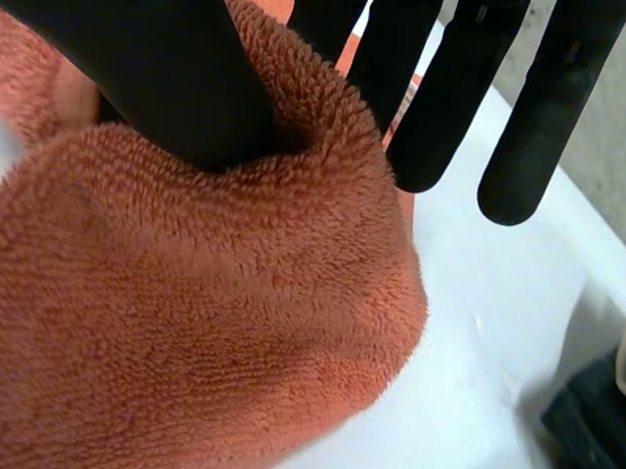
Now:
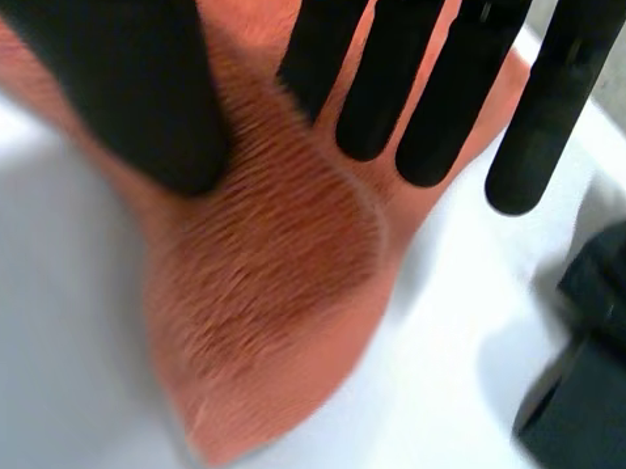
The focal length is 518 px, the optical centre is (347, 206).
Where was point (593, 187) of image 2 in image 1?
[583, 299]
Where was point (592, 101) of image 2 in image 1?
[587, 201]
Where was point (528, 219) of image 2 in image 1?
[515, 337]
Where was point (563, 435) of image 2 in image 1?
out of view
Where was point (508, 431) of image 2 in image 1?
out of view
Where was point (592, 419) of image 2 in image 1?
out of view
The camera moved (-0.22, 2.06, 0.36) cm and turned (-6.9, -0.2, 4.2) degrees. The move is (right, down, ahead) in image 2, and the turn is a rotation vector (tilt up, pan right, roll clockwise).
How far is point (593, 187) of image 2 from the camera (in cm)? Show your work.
In image 1: (583, 299)
Lens distortion: small
Without the rotation = (583, 299) rotated by (6.9, 0.2, -4.2) degrees = (586, 219)
Disparity in y = 219 - 187 = 32 px
Pixels from centre = 219 - 206 = 13 px
Depth = (focal length · move down - pixels from centre · move ahead) / disparity = (518 · 2.06 - 13 · 0.36) / 32 = (1067.08 - 4.68) / 32 = 1062.4 / 32 = 33.2 cm
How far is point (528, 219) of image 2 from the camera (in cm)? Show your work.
In image 1: (515, 337)
Lens distortion: small
Without the rotation = (515, 337) rotated by (6.9, 0.2, -4.2) degrees = (520, 260)
Disparity in y = 260 - 219 = 41 px
Pixels from centre = 260 - 206 = 54 px
Depth = (focal length · move down - pixels from centre · move ahead) / disparity = (518 · 2.06 - 54 · 0.36) / 41 = (1067.08 - 19.44) / 41 = 1047.64 / 41 = 25.6 cm
